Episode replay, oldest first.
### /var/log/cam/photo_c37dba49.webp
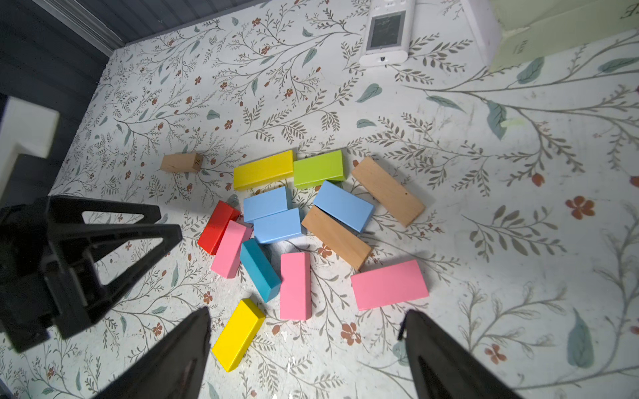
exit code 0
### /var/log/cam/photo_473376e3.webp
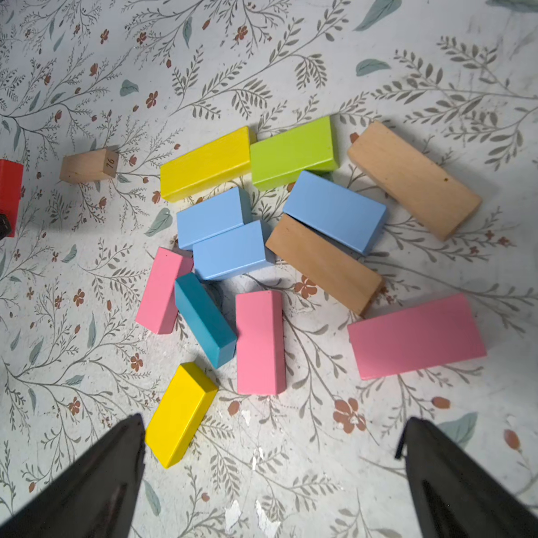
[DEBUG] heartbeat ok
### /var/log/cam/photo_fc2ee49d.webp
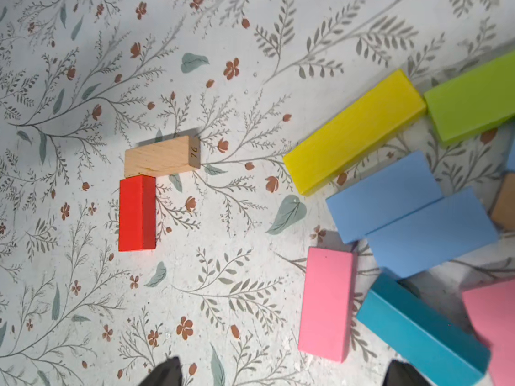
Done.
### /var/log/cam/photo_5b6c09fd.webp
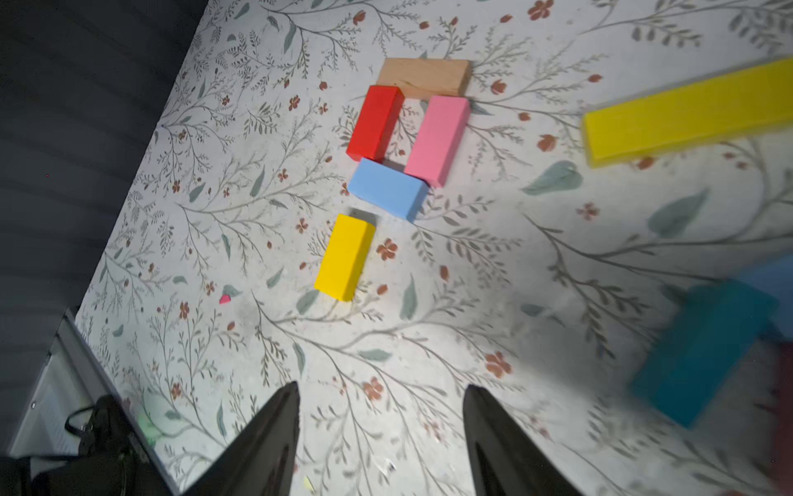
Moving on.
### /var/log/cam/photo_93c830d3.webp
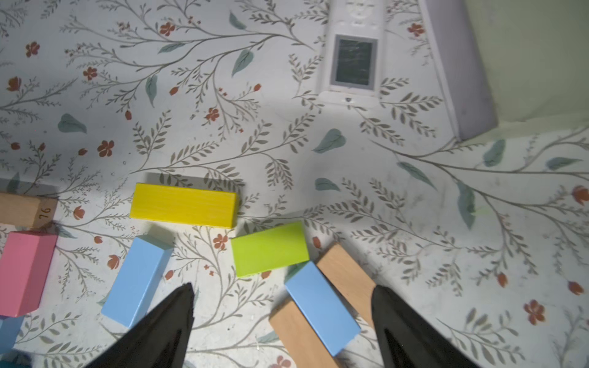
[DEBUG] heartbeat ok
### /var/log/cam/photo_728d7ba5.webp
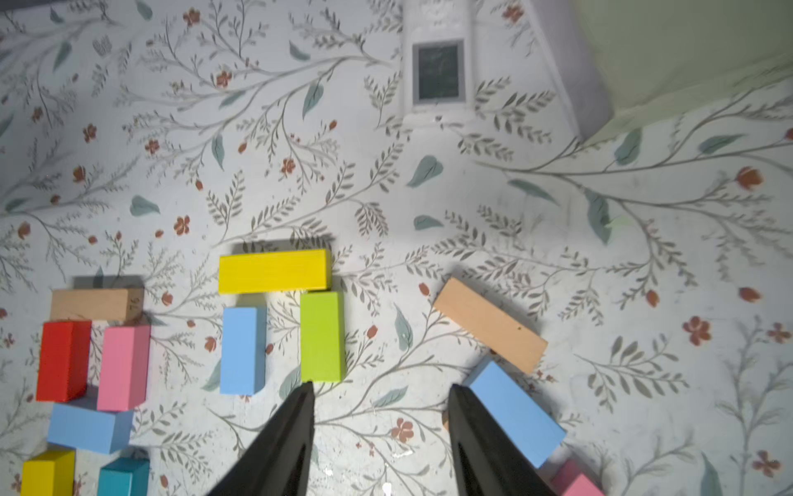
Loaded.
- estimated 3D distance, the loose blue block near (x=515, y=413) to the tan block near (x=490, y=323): 0.055 metres
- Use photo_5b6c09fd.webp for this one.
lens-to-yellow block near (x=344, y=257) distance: 0.218 metres
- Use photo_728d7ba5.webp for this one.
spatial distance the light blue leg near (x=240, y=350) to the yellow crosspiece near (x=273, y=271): 0.061 metres
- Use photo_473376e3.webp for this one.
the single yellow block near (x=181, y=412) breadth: 0.033 metres
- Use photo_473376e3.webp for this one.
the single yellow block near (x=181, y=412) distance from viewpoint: 0.210 metres
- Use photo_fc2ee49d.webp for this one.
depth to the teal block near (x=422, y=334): 0.150 metres
